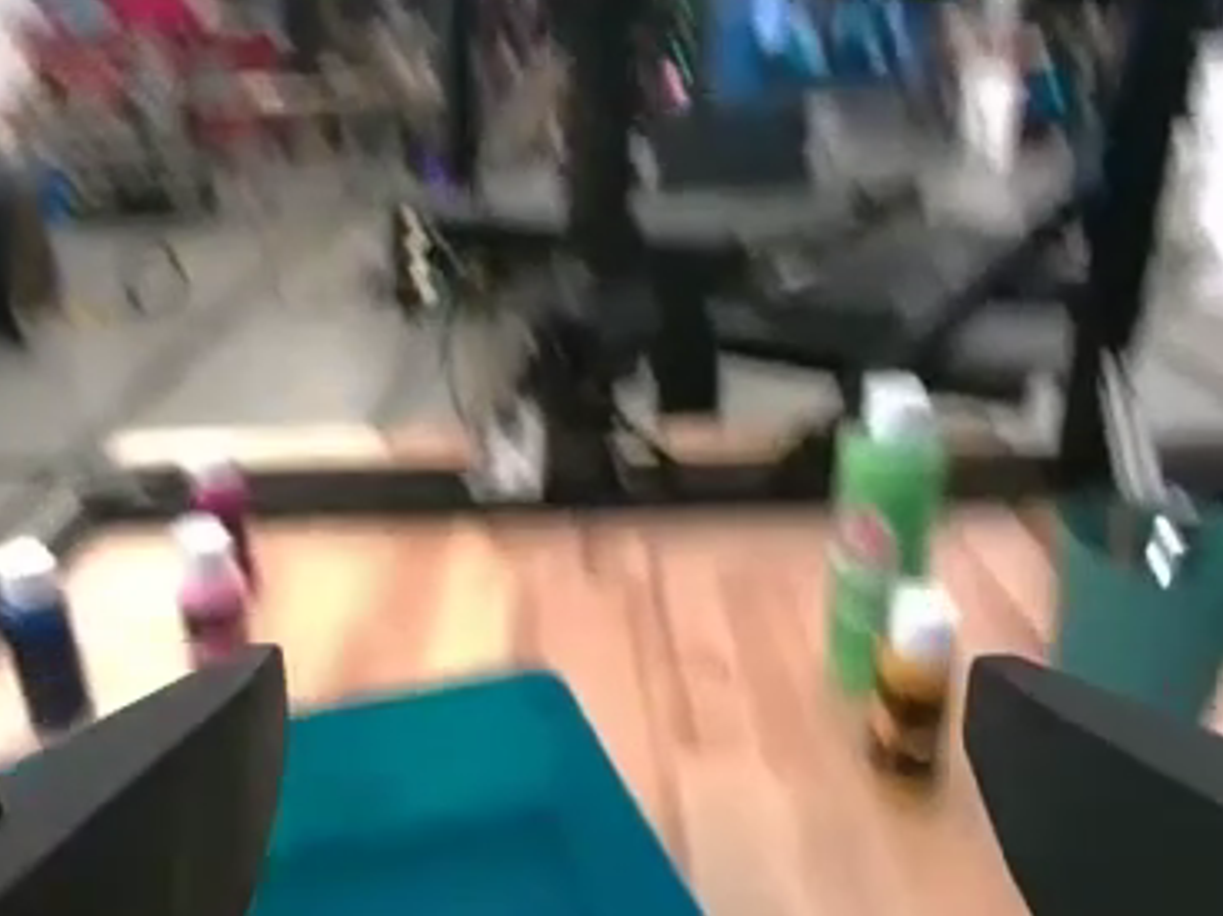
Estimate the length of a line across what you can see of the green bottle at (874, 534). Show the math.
Actual size ≈ 4.4 cm
Edges: (833, 532), (929, 539)
Apparent size = √((929 − 833)² + (539 − 532)²) = 96 px
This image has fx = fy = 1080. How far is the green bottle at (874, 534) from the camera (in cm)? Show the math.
Depth = focal length × actual size ÷ apparent size = 1080 × 4.4 ÷ 96 = 49.5 cm
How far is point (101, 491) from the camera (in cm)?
66.1
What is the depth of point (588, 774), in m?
0.410
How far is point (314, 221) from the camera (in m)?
3.922
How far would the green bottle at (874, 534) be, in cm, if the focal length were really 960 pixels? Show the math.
Depth = focal length × actual size ÷ apparent size = 960 × 4.4 ÷ 96 = 44.0 cm
